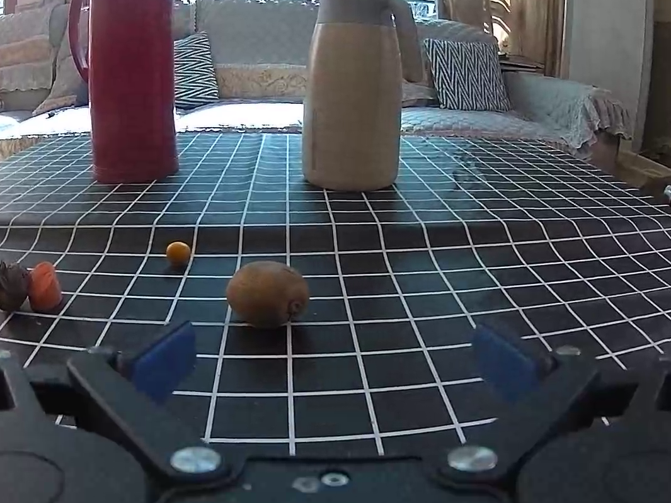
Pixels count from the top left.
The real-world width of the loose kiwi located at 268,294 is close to six centimetres.
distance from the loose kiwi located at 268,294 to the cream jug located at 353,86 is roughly thirty-one centimetres
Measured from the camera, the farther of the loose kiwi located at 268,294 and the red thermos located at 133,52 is the red thermos.
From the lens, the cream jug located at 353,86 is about fifty-four centimetres away.
